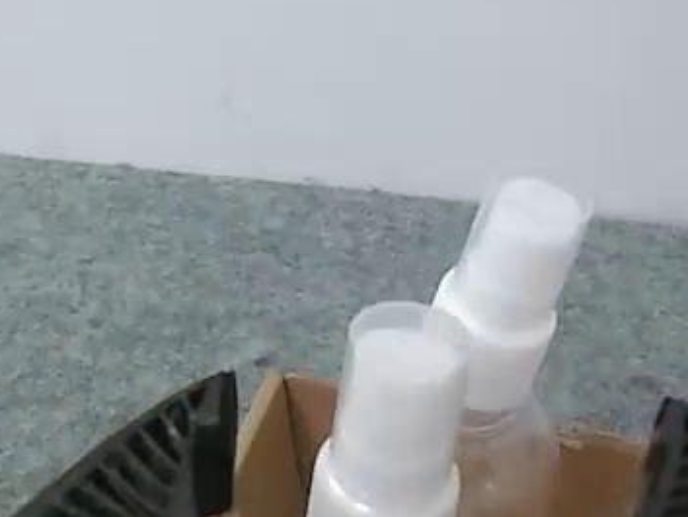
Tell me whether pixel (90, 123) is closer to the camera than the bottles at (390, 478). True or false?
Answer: False
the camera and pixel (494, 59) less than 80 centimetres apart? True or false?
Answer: True
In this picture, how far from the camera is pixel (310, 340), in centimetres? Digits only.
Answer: 34.7
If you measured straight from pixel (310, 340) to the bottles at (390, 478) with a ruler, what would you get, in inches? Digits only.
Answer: 8.5
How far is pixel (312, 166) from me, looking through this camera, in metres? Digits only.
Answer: 0.425
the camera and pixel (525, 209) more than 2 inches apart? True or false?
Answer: True
